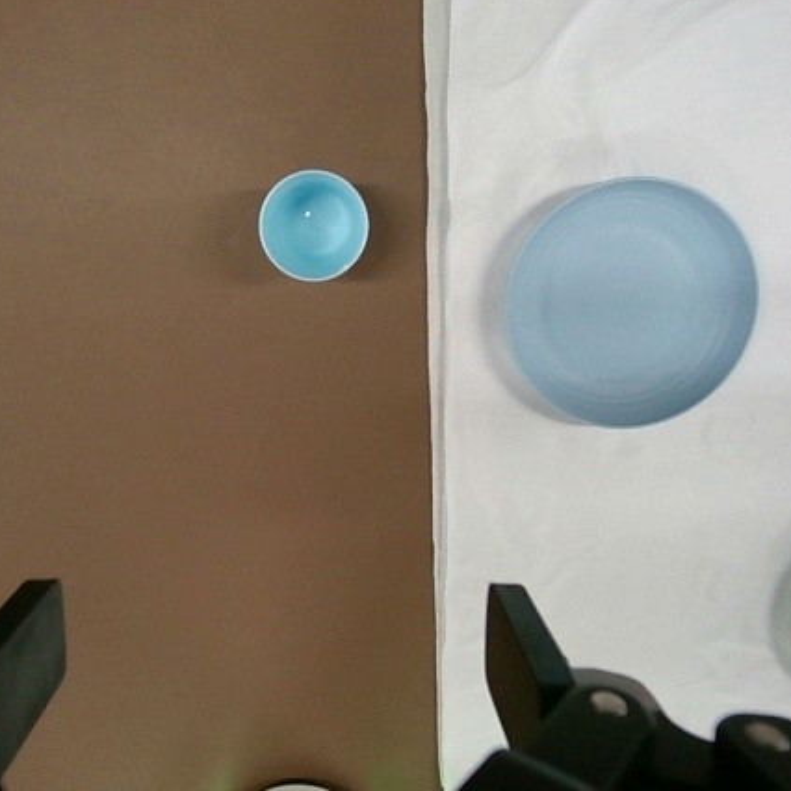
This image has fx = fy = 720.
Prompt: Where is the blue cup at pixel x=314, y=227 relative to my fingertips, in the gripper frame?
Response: Right: 0.6 centimeters, then up: 12.6 centimeters, then forward: 42.4 centimeters

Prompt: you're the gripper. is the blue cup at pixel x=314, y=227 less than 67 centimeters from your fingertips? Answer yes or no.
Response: Yes

